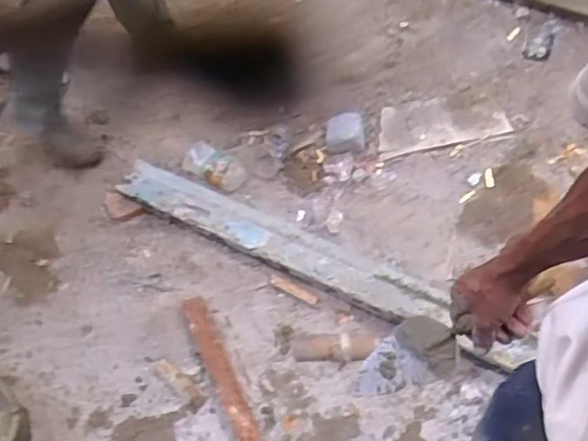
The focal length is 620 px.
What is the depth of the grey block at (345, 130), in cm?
178.2
